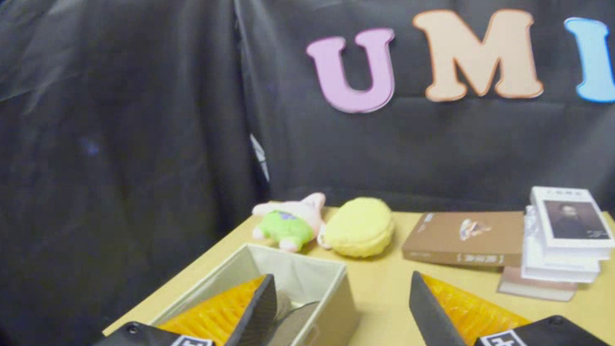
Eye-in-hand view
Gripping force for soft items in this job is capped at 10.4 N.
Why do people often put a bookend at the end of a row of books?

It keeps the books standing upright so they don't tip over.

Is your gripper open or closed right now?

My gripper is open, with a wide gap between its two fingers.

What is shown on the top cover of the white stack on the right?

It has a dark portrait-like picture on it.

Along the viewing direction, how far away is the brown book at pixel (463, 238)? In millimeters, please. Number only.

508

Which object lies further away from the lens, the yellow round plush at pixel (357, 228) or point (153, 175)?

point (153, 175)

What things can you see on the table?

Plush toys, an open box, a flat brown item and a stack of books

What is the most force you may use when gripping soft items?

10.4 N

